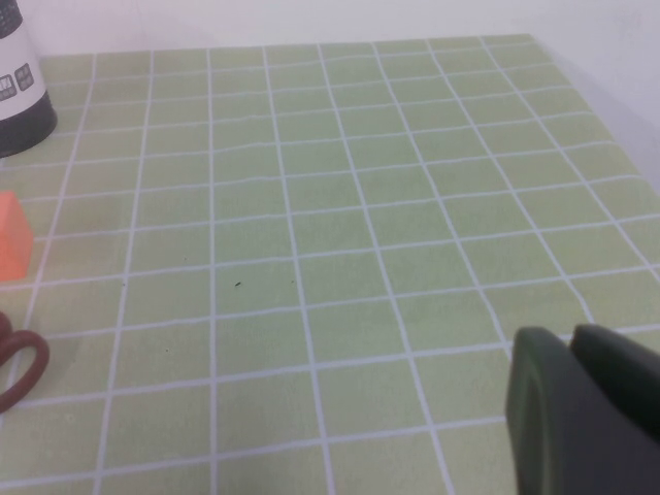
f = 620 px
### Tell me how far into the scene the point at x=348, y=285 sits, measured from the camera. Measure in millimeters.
373 mm

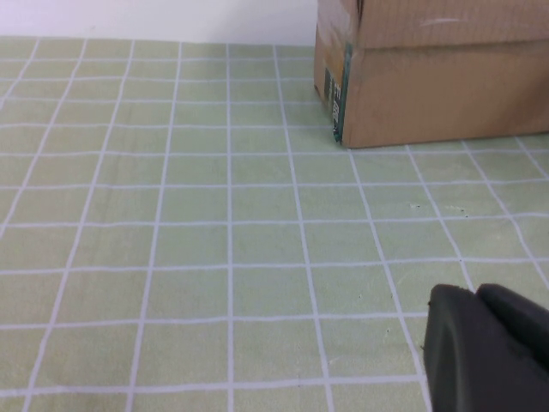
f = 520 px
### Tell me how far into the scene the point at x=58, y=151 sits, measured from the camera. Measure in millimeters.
408 mm

